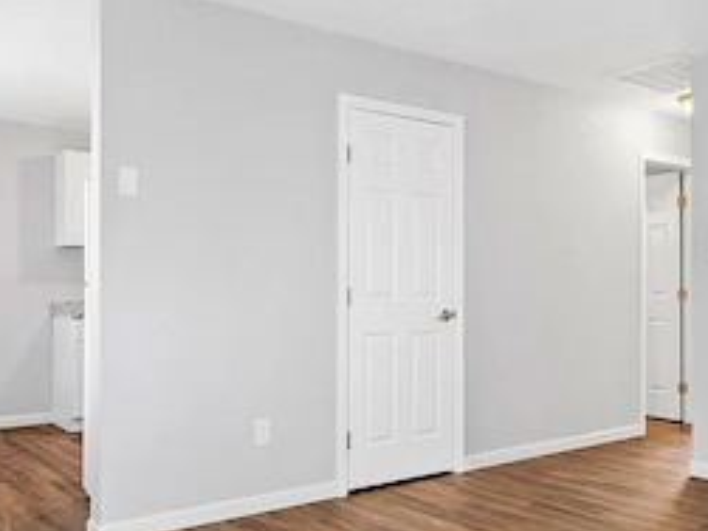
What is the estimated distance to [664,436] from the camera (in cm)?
565

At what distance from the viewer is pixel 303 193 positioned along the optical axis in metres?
4.13

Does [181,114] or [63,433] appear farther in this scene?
[63,433]

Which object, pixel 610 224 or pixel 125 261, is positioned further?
pixel 610 224

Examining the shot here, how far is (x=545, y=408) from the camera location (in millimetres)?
5094

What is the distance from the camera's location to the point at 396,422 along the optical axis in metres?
4.44

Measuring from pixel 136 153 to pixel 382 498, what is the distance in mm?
2049

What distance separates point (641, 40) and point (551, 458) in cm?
252

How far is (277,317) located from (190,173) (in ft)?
2.64

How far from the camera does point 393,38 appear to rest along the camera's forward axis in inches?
171

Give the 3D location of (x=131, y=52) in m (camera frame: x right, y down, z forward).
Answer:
(-0.95, -0.92, 3.65)

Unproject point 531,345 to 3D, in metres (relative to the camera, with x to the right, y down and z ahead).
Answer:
(1.13, 0.51, 5.04)

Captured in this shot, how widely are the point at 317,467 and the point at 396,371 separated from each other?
0.68 m

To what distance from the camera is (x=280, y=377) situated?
403 cm

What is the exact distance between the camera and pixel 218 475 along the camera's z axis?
12.5 ft

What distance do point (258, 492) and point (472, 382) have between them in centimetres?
148

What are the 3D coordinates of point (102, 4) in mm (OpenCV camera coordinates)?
(-1046, -1102, 3585)

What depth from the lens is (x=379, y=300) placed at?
14.4 feet

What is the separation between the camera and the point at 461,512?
3.84 metres

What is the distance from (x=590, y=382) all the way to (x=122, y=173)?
10.9ft

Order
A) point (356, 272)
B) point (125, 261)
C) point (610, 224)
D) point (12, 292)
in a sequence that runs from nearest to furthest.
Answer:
point (125, 261), point (356, 272), point (610, 224), point (12, 292)

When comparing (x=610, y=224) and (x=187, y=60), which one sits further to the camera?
(x=610, y=224)

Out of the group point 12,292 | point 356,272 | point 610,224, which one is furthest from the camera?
point 12,292
